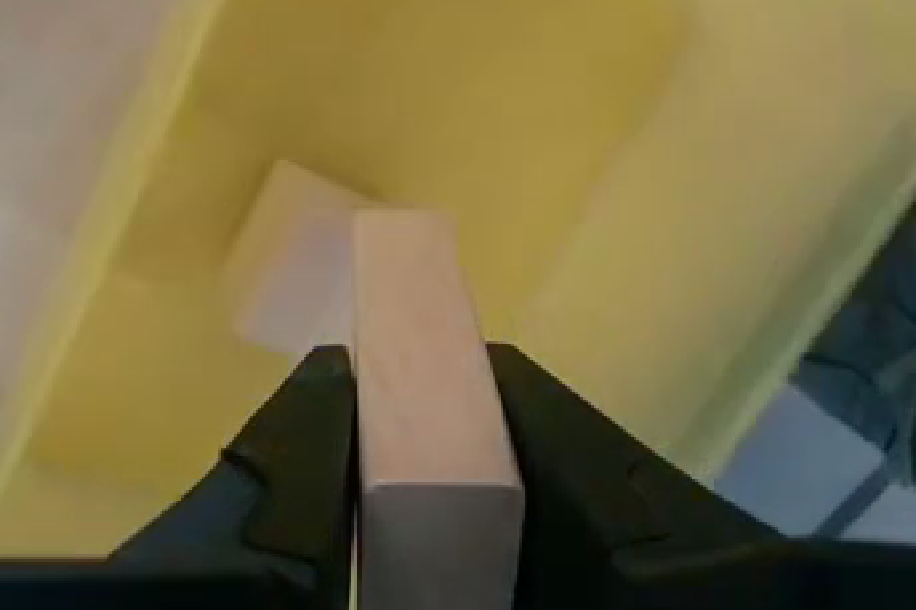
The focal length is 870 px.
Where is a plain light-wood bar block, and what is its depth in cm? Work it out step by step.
Pixel: (430, 432)
Opposite edges: (360, 461), (515, 457)
Size in pixels = sqrt((515 - 360)**2 + (461 - 457)**2) = 155 px
Actual size ~ 1.4 cm
Depth = focal length * actual size / size in pixels = 870 * 1.4 / 155 = 7.9 cm
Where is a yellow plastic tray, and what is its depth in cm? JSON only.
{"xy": [757, 49], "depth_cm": 19.8}
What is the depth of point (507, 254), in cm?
21.7
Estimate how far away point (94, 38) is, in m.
0.173
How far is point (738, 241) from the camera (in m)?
0.187
